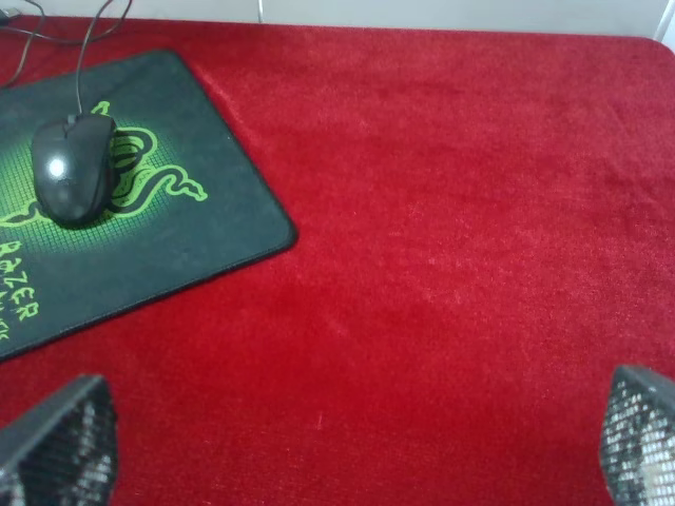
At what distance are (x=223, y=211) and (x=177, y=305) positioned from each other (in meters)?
0.087

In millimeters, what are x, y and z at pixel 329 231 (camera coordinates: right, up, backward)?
(-8, 17, -478)

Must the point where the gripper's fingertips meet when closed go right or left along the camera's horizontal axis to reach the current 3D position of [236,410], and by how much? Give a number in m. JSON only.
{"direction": "left", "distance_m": 0.064}

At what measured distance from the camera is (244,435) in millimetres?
378

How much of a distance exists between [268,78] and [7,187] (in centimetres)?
24.0

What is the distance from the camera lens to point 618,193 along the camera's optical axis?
1.674 ft

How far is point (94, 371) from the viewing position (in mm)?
402

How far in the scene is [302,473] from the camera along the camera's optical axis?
36.5 cm

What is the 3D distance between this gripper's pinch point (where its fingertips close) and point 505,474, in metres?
0.279

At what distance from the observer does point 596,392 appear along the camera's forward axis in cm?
40.0

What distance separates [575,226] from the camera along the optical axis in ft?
1.598

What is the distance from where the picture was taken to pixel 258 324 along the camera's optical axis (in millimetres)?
426

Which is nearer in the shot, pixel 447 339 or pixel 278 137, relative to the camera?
pixel 447 339

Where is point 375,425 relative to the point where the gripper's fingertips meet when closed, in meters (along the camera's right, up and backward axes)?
(0.019, -0.072, -0.263)

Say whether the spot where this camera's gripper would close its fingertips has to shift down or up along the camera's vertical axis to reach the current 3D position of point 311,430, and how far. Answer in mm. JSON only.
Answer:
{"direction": "down", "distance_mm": 75}

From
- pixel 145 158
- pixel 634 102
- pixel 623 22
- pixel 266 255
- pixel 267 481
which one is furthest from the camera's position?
pixel 623 22

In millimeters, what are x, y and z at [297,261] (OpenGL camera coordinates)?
(-30, -6, -459)

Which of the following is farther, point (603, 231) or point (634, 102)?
point (634, 102)

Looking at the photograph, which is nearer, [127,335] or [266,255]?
[127,335]

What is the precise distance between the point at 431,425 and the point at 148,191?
0.276 metres

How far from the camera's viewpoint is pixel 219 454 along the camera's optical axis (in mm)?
371

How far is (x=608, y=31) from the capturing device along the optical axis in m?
0.657

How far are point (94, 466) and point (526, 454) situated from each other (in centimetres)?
30.6

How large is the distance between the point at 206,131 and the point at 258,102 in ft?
0.194

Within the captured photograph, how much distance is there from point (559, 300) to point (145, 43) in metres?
0.451

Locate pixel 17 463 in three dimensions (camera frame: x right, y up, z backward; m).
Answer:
(-0.048, -0.031, -0.097)

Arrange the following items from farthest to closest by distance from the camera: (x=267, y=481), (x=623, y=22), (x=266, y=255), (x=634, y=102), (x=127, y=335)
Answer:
(x=623, y=22), (x=634, y=102), (x=266, y=255), (x=127, y=335), (x=267, y=481)
